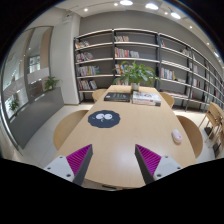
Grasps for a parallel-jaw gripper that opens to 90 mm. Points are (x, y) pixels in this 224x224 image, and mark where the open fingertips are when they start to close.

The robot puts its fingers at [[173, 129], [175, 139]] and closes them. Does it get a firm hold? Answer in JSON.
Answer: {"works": false, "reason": "finger_hits_object"}

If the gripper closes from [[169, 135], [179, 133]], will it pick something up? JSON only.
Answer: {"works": true}

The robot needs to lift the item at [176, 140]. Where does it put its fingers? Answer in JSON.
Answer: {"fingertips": [[170, 136], [182, 140]]}

